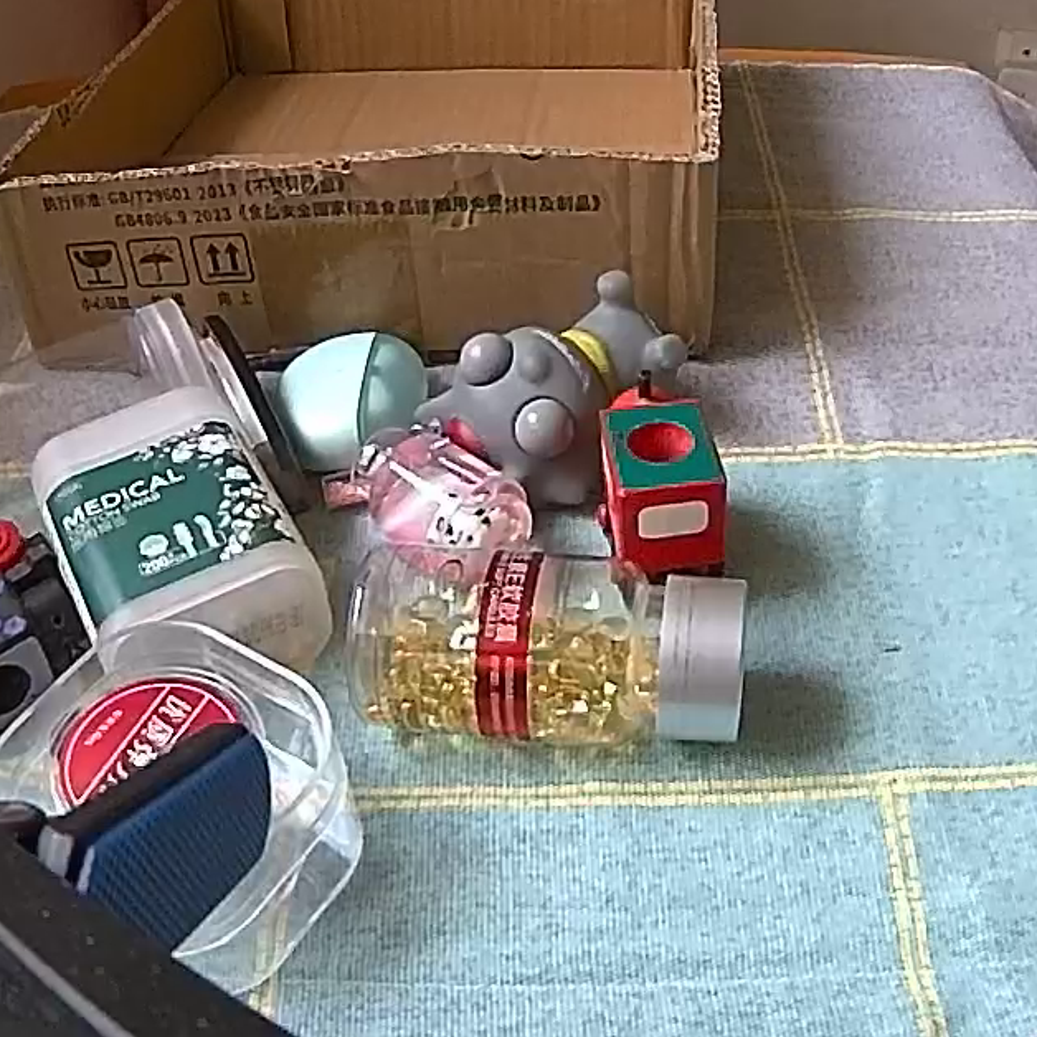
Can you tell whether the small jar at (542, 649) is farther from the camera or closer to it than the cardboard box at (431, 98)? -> closer
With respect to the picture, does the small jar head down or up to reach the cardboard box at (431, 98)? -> up
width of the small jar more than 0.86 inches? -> yes
